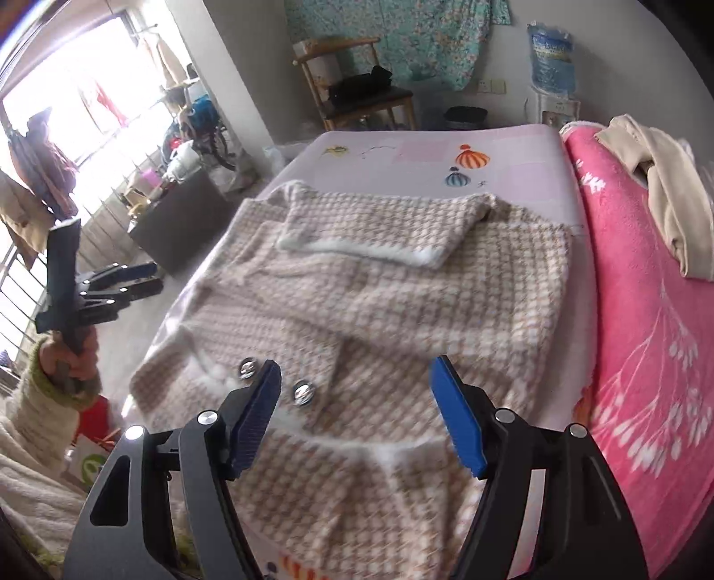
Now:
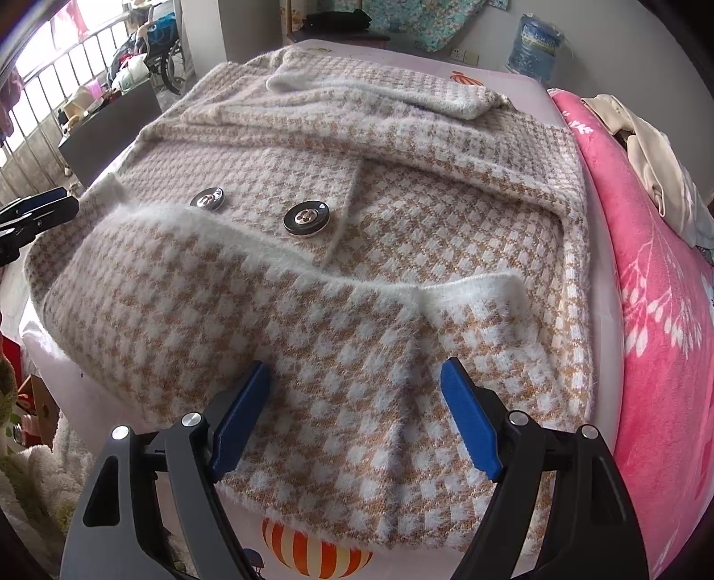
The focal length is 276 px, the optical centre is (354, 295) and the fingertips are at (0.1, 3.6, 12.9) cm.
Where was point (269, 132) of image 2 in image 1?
[281, 308]
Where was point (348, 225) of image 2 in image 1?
[328, 396]
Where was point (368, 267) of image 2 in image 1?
[340, 424]
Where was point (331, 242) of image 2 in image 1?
[316, 411]
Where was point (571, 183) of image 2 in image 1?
[538, 315]
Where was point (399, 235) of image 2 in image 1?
[363, 401]
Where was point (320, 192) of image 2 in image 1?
[314, 368]
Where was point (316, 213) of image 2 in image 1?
[307, 390]
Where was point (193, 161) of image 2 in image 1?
[237, 321]
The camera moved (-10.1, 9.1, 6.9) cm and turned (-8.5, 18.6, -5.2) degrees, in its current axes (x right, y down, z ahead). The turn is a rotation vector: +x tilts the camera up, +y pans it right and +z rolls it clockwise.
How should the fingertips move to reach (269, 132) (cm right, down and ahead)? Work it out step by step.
Same point in image 1: (281, 308)
Lens distortion: too large to triangulate
Depth ≈ 18.5 cm
Right of the camera ≈ -6.9 cm
Down from the camera ≈ -13.0 cm
Offset = (right, down, depth) - fingertips = (-6.9, -13.0, 18.5) - (0.1, 3.6, 12.9) = (-7.0, -16.6, 5.6) cm
Between the fingers? no
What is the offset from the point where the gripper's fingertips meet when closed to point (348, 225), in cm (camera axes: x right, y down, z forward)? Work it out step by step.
Same point in image 1: (328, 396)
Lens distortion: small
Corrected for the turn = (328, 396) rotated by (8.5, -18.6, 5.2) degrees = (227, 351)
Shift in y = 351 - 225 = 126 px
Pixels from centre = 351 - 295 = 56 px
Depth = (focal length * move down - pixels from centre * move ahead) / shift = (276 * 9.1 - 56 * 6.9) / 126 = (2511.6 - 386.4) / 126 = 2125.2 / 126 = 16.9 cm
Right of the camera = (x - centre x) * depth / focal length = (348 - 354) * 16.9 / 276 = -0.4 cm
Down from the camera = (y - centre y) * depth / focal length = (225 - 295) * 16.9 / 276 = -4.3 cm
Offset = (right, down, depth) - fingertips = (-0.4, -4.3, 16.9) - (0.1, 3.6, 12.9) = (-0.5, -7.9, 4.0) cm
Between the fingers? no
